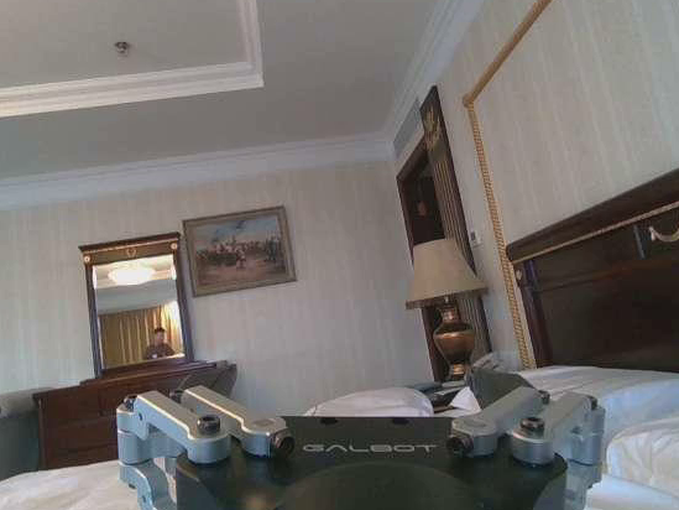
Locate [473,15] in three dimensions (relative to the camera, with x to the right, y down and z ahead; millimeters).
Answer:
(598, -1074, 2191)

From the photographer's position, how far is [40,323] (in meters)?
3.30

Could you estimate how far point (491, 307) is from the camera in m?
2.42

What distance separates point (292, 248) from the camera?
3591 millimetres

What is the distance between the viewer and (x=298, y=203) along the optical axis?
143.92 inches

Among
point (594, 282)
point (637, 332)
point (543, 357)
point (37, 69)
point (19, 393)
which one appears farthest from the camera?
point (19, 393)

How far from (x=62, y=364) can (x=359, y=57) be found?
280.3 centimetres

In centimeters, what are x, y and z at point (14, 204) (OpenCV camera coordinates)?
(-235.0, -36.2, 342.6)

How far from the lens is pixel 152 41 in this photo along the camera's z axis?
7.982ft

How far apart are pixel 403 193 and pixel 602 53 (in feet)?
7.27

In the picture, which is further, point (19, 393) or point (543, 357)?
point (19, 393)

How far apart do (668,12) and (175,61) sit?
226.6 cm

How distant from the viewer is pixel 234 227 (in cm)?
356.8

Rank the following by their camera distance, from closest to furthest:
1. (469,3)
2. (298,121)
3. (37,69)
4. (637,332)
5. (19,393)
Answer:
(637,332), (469,3), (37,69), (19,393), (298,121)

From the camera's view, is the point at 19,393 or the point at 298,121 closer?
the point at 19,393

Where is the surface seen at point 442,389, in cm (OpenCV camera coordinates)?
(46.1, 60.6, 217.9)

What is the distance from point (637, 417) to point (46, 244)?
3638 mm

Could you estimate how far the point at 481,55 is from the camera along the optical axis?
7.066ft

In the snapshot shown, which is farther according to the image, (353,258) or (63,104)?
(353,258)

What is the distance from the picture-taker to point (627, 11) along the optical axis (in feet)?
4.33

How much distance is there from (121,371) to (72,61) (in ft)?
6.52

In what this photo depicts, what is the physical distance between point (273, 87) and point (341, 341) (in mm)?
1784

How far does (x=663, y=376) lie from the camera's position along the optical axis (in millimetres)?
1190
